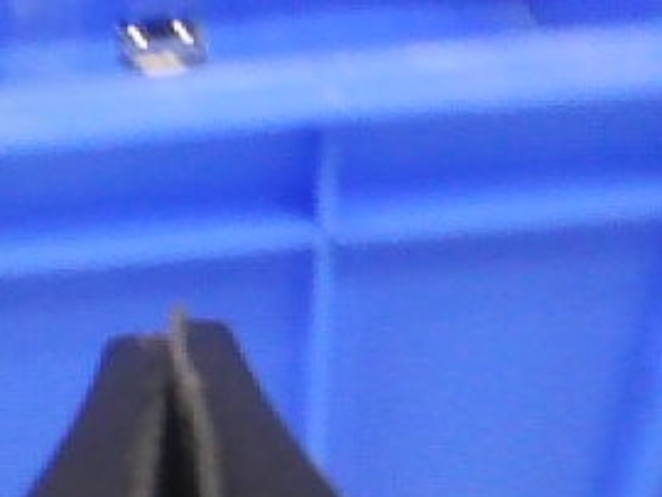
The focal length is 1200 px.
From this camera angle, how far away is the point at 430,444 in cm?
23.0

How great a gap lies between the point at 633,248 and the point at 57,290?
3.61 inches

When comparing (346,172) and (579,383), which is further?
(579,383)

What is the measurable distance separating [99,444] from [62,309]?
0.329ft

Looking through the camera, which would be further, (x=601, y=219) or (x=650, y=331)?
(x=650, y=331)

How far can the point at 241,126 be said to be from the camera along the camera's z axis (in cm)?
16.5

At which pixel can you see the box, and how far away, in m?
(109, 121), 0.162 m

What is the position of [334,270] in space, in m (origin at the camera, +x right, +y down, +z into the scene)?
(0.000, 0.003, 0.193)

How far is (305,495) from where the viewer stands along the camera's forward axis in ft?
0.285

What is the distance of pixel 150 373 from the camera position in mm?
104

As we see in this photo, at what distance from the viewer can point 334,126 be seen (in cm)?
17.1

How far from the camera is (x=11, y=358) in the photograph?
195 mm

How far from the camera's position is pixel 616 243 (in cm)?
20.0

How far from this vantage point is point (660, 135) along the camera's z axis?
0.185 m

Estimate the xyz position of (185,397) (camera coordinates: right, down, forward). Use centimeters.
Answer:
(-1.2, 1.2, 9.9)

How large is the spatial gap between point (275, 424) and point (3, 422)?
12.2 cm

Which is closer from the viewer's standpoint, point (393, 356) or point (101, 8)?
point (393, 356)

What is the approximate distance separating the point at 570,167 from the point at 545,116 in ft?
0.040
